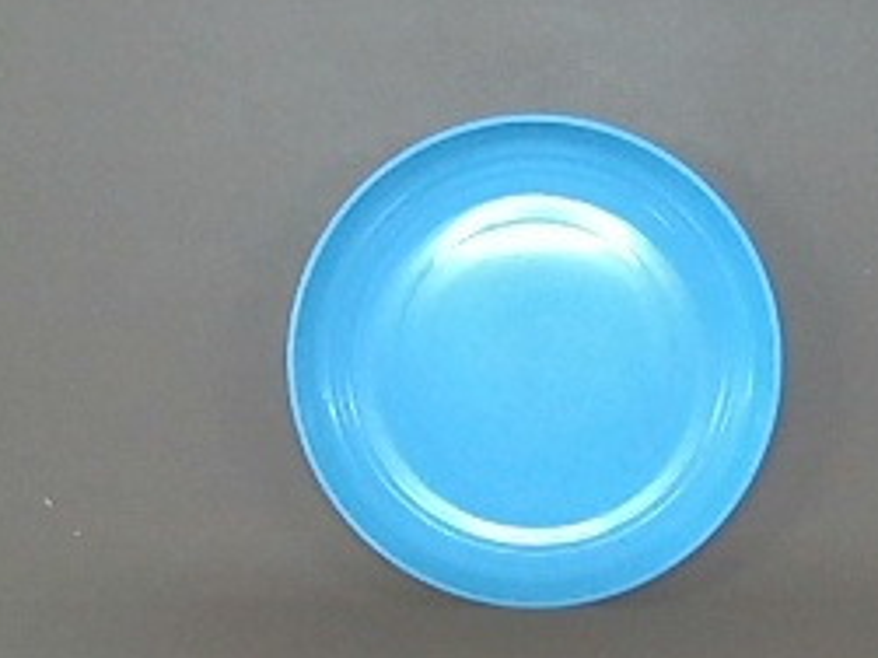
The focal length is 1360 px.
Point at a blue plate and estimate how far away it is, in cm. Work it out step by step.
Location: (533, 327)
Edge pixels: (288, 362), (778, 362)
Span in the image = 778 − 288 = 490 px
Actual span ≈ 19.7 cm
Depth = focal length × actual span ÷ span in the image = 1360 × 19.7 ÷ 490 = 54.7 cm
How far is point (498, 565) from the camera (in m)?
0.560
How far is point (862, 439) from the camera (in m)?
0.566
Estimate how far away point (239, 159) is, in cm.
56.3
